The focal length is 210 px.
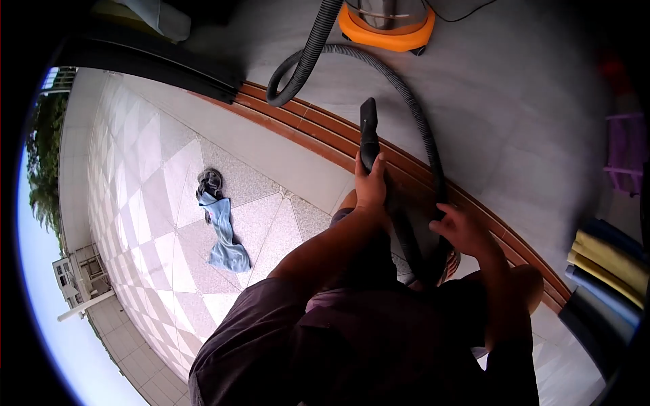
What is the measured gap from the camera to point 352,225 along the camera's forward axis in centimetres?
40.0

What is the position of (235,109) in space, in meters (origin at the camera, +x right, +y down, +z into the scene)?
(-0.456, -0.453, 0.761)

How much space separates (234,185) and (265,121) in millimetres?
311

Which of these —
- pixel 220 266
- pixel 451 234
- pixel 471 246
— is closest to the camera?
pixel 471 246

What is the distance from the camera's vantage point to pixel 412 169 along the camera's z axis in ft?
2.030

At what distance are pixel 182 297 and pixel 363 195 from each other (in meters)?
1.530

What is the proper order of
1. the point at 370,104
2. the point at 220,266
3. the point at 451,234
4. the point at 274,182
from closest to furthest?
the point at 451,234, the point at 370,104, the point at 274,182, the point at 220,266

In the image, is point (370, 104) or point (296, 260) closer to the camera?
point (296, 260)

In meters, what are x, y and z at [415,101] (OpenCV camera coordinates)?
(0.259, -0.371, 0.598)

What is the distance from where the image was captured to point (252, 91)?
2.337 ft

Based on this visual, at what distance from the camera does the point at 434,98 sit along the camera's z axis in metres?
0.566

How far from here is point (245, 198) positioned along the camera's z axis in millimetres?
827

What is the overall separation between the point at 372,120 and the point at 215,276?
1059 mm

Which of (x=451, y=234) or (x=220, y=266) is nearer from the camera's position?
(x=451, y=234)

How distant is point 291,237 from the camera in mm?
805

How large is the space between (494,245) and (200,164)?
3.803ft

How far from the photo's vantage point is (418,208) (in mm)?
605

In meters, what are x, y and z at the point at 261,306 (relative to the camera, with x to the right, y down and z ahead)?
(-0.103, 0.127, 0.246)

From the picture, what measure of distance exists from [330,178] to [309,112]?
257 millimetres

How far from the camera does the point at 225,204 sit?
846mm

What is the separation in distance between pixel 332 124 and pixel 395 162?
256 mm

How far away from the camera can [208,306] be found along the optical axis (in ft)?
3.384
